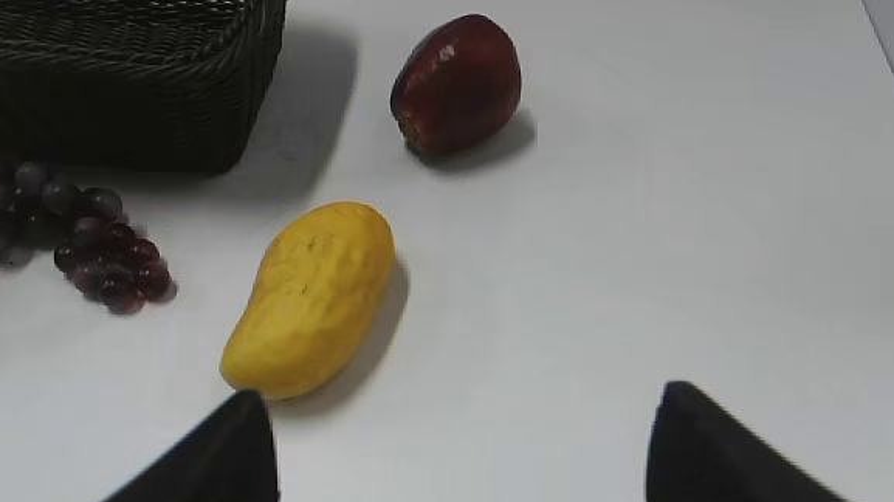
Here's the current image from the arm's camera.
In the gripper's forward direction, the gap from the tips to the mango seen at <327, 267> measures 24 cm.
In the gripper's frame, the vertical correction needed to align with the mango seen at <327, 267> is 7 cm down.
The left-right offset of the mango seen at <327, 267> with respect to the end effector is 6 cm left.
